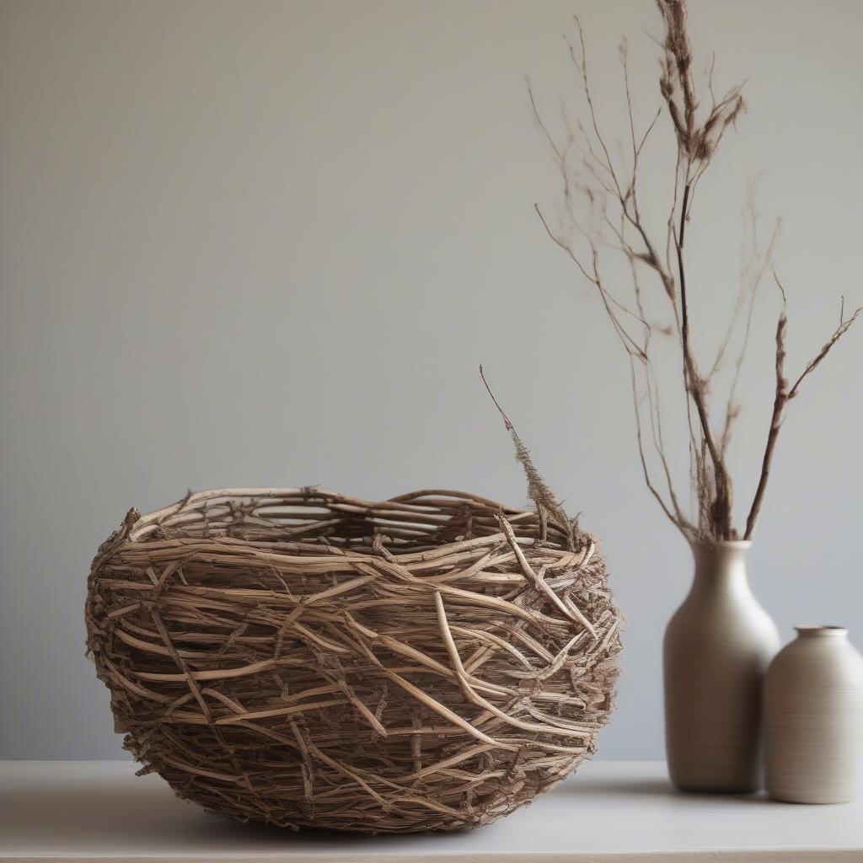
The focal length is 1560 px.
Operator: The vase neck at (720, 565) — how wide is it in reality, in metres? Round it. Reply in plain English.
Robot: The real-world width of the vase neck at (720, 565) is close to 0.05 m.
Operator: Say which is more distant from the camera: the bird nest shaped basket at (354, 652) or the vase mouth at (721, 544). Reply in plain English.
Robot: Measured from the camera, the farther of the bird nest shaped basket at (354, 652) and the vase mouth at (721, 544) is the vase mouth.
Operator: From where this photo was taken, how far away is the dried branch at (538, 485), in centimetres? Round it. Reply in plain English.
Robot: Along the camera's viewing axis, the dried branch at (538, 485) is 120 cm out.
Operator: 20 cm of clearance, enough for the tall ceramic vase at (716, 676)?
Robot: yes
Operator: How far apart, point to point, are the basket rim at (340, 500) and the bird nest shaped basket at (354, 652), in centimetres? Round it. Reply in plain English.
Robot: The vector from the basket rim at (340, 500) to the bird nest shaped basket at (354, 652) has a length of 32 cm.
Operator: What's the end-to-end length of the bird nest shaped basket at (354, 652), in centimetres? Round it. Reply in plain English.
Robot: The longest visible dimension of the bird nest shaped basket at (354, 652) is 36 cm.
